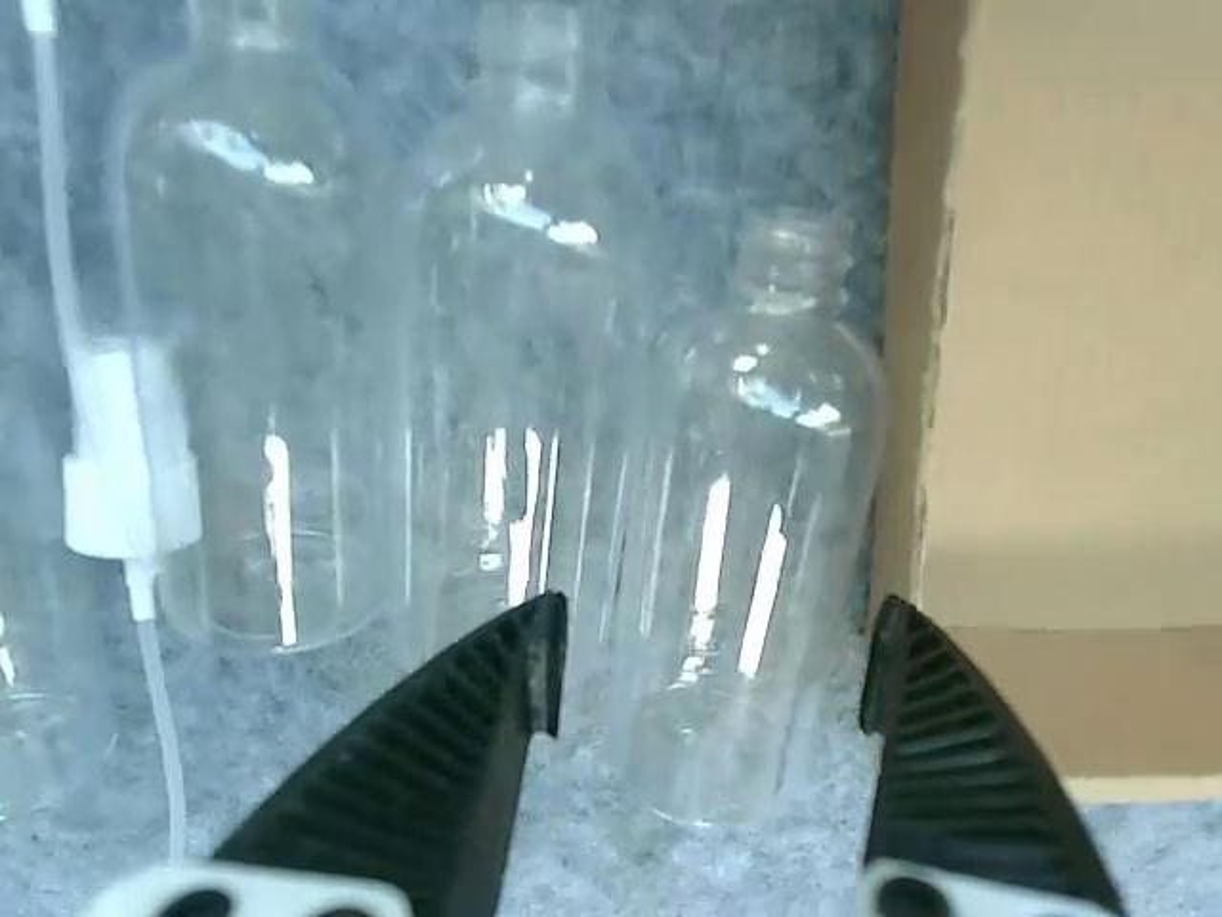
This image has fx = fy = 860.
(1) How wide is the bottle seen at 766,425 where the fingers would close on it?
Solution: 0.05 m
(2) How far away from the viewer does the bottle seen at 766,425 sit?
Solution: 0.17 m
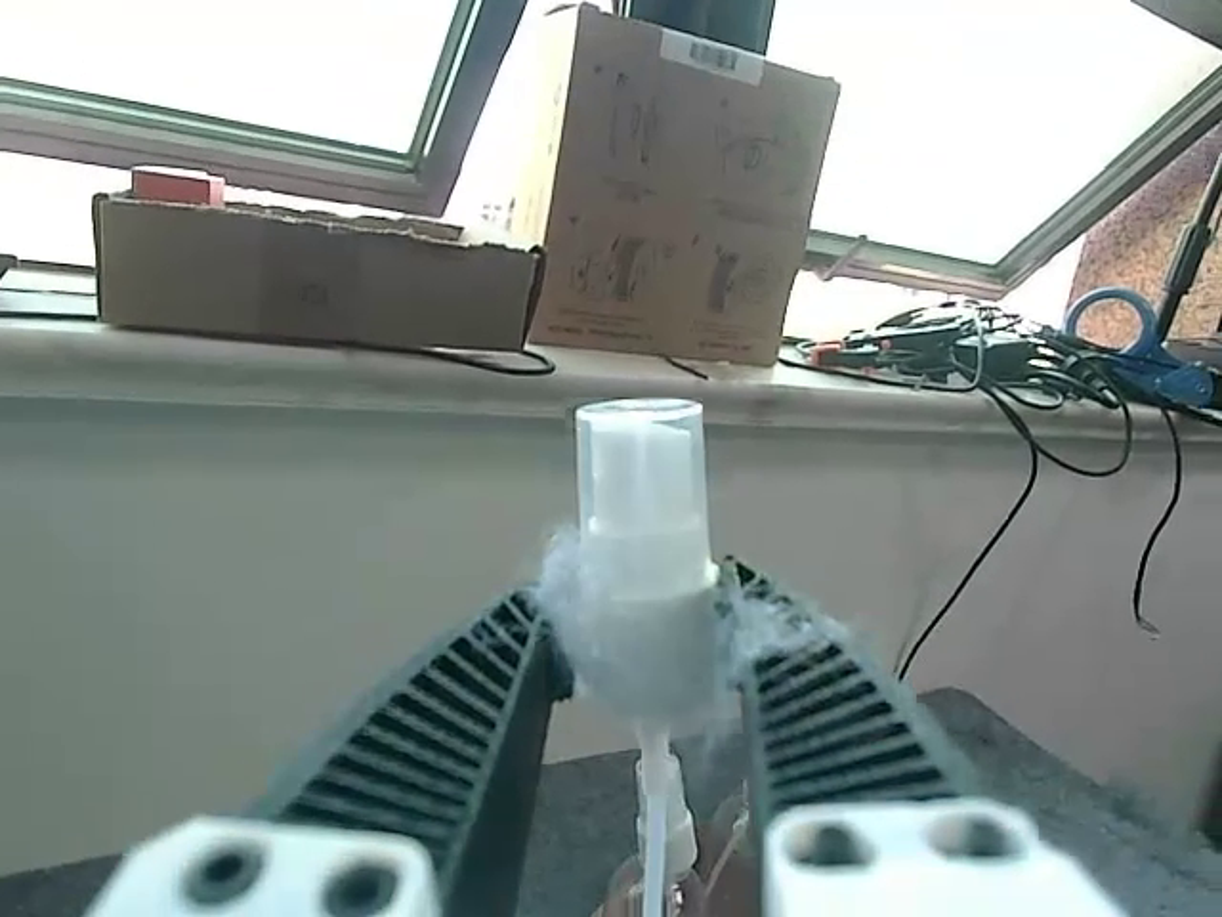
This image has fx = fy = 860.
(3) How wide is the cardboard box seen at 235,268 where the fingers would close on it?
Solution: 0.06 m
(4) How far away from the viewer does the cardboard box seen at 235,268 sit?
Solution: 0.38 m
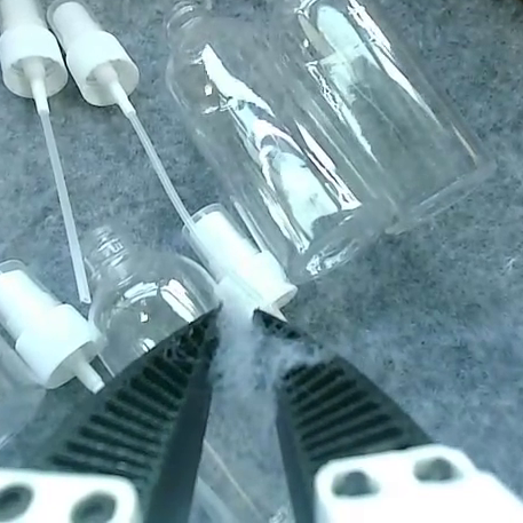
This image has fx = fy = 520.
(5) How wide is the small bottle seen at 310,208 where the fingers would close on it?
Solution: 0.04 m
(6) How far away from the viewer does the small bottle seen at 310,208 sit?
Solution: 0.19 m
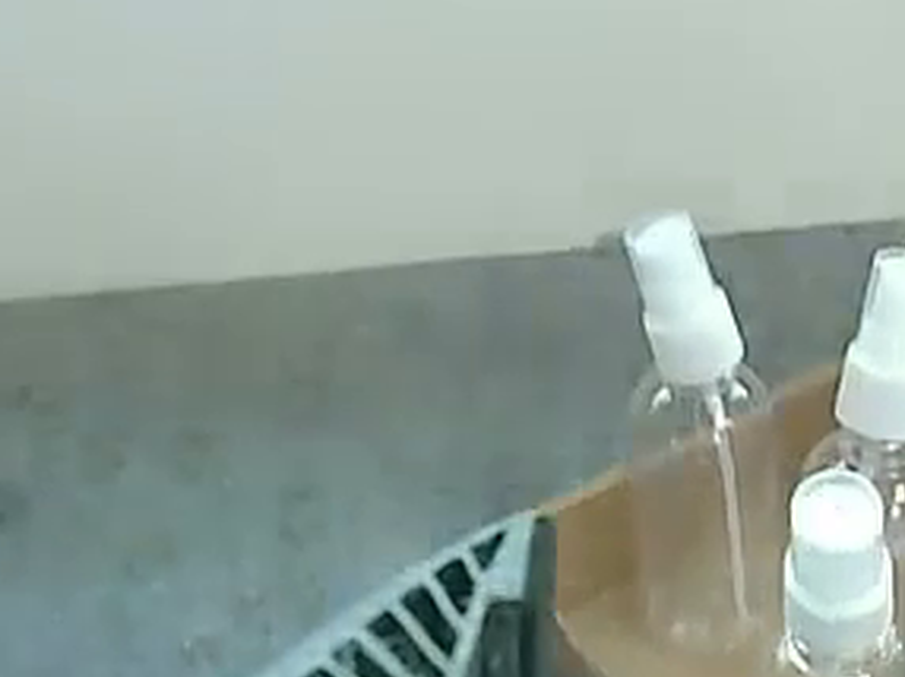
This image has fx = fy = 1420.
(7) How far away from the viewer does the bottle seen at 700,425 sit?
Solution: 0.37 m
